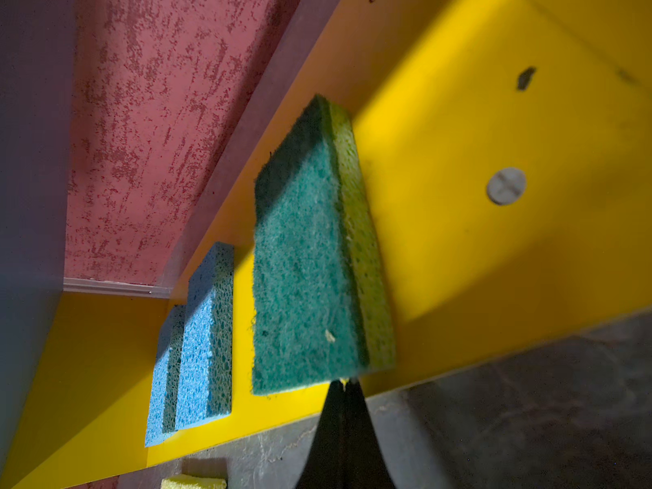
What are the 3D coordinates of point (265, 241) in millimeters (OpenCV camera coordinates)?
(-30, -2, 139)

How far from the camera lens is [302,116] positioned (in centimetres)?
13.4

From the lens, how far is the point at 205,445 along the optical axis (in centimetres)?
20.7

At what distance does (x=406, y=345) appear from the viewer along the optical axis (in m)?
0.086

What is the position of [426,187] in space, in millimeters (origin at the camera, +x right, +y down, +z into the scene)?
(34, -18, 90)

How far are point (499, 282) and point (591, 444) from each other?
0.120ft

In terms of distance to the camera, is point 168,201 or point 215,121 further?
point 168,201

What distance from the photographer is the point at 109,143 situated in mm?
391

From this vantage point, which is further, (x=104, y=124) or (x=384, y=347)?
(x=104, y=124)

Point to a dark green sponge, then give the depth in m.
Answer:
(305, 262), 0.108 m

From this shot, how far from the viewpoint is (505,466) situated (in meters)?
0.071

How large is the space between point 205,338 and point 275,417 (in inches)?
3.56

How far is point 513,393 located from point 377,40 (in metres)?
0.140

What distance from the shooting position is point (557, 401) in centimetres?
6.5

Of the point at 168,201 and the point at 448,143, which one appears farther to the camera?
the point at 168,201

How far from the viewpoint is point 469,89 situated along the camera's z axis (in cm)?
8.3

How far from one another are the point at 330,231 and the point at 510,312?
0.059 m

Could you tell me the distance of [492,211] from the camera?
2.83 inches
